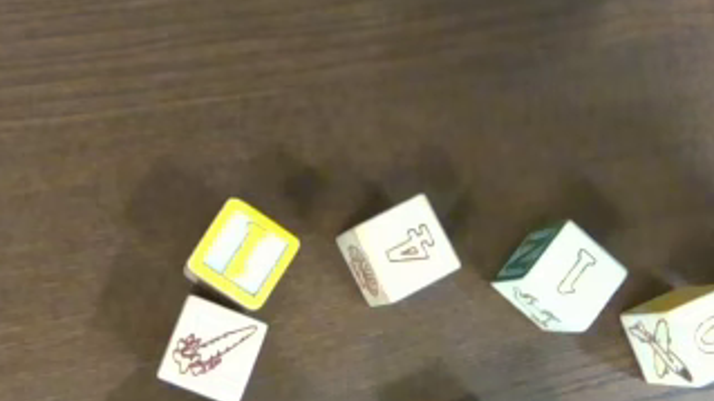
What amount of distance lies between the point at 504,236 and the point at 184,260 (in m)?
0.131

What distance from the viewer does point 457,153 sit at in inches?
12.27

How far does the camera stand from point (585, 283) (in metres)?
0.281

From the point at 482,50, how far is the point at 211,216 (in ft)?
0.442

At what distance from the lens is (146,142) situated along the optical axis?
0.913ft

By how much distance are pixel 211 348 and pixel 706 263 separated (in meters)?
0.217

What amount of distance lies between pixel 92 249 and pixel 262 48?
4.16 inches

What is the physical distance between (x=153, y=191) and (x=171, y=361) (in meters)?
0.072

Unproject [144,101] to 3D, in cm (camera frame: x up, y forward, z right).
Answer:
(3.9, 28.1, -8.4)

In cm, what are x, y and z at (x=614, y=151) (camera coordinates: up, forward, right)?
(2.0, 33.1, 10.7)

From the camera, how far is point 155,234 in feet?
0.893

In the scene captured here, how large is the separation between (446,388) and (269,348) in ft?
0.238

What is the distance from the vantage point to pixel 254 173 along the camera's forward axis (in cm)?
28.7

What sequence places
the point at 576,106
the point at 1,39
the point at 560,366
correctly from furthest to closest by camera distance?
the point at 576,106 → the point at 560,366 → the point at 1,39

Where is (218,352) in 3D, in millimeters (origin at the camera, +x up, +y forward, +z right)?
(-52, 240, -47)

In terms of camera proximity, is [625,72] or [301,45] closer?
[301,45]

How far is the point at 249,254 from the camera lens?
24.9 centimetres

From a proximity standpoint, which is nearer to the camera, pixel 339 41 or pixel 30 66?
pixel 30 66

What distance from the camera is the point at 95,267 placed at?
0.264m

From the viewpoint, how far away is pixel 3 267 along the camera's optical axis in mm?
255

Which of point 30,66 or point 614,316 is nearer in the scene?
point 30,66

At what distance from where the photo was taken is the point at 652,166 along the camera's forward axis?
13.15 inches

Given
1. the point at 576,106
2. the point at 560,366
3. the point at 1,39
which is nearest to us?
the point at 1,39
